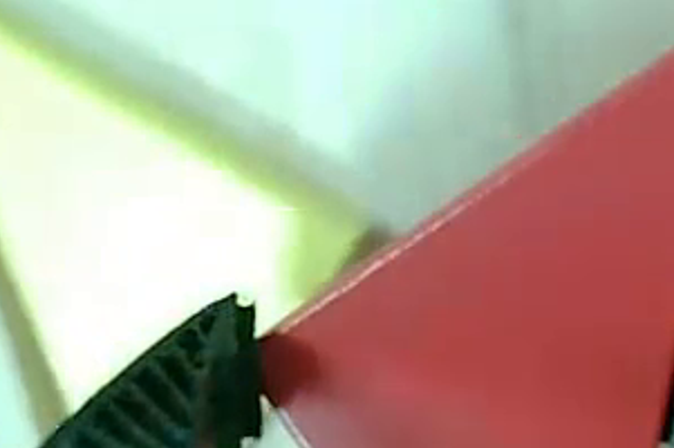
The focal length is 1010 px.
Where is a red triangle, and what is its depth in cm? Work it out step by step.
Location: (475, 384)
Endpoints: (309, 308), (668, 387)
Size in the image = √((668 - 309)² + (387 - 308)²) = 368 px
True size ≈ 4.2 cm
Depth = focal length · true size / size in the image = 1010 · 4.2 / 368 = 11.5 cm
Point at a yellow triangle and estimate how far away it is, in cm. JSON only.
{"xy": [124, 216], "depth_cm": 14.5}
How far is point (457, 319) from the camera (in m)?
0.116
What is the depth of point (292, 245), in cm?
14.1
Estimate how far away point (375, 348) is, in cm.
11.8
